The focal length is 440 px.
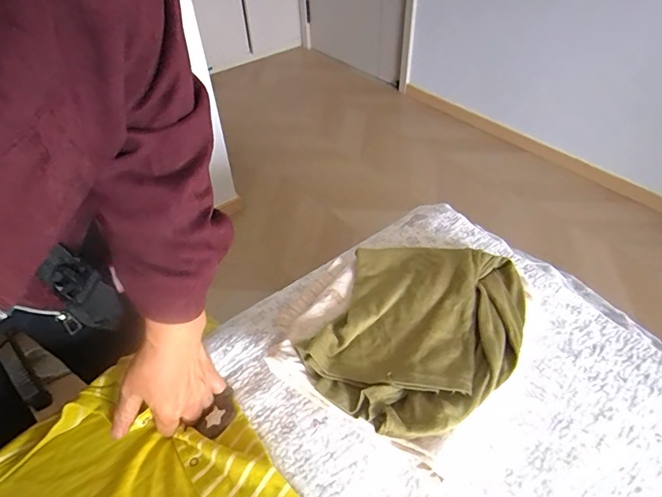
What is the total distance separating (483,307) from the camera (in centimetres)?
50.3

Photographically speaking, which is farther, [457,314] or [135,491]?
[457,314]

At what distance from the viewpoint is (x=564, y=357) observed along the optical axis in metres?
0.514

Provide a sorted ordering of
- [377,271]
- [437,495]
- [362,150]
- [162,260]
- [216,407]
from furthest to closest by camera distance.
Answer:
[362,150] > [377,271] > [216,407] > [437,495] > [162,260]

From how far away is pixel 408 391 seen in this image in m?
0.426

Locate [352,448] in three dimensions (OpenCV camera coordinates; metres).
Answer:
(0.022, 0.204, 0.445)

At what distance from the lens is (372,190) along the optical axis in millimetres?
1860

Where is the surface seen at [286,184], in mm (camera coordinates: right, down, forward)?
(-185, -266, 1810)

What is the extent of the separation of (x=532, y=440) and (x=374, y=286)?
9.16 inches

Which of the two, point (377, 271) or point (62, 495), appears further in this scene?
point (377, 271)

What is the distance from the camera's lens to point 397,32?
221.7 cm

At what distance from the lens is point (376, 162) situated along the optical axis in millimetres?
2023

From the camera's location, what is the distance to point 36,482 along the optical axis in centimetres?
42.8

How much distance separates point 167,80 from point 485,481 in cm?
44.7

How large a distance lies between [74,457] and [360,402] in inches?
11.97

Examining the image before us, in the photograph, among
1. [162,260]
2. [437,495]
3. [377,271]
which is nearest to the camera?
[162,260]

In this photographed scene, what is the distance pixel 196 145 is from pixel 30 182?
151 millimetres

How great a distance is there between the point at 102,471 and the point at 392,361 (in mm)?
316

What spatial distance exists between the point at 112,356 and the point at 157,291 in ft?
1.082

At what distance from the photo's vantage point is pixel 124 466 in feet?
1.463

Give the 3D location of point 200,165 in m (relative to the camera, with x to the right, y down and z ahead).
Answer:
(-0.107, -0.068, 0.357)

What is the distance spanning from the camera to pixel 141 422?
17.51 inches

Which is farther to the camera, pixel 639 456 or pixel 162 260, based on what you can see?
pixel 639 456
